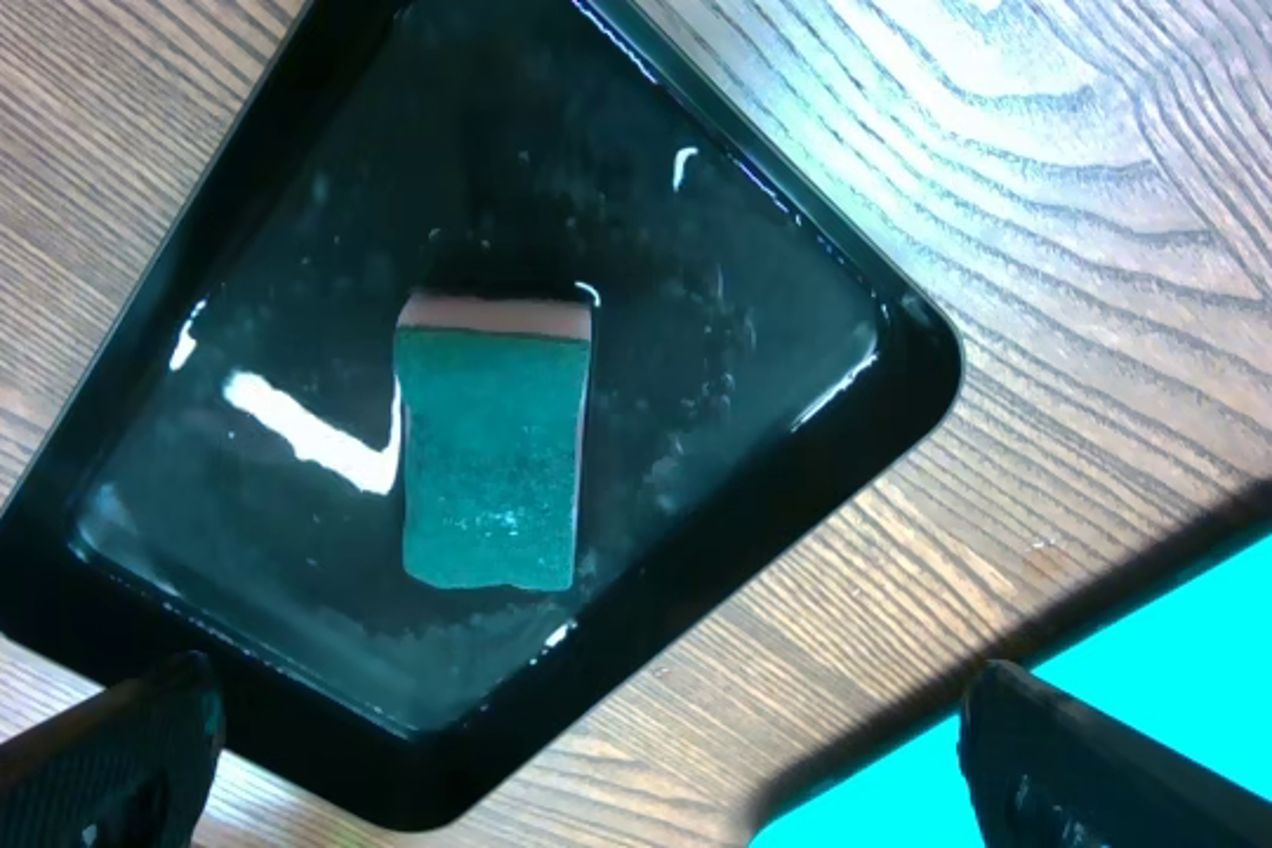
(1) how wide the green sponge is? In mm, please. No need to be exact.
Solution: 50 mm
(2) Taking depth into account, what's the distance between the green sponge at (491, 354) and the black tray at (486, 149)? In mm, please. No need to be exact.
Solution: 58 mm
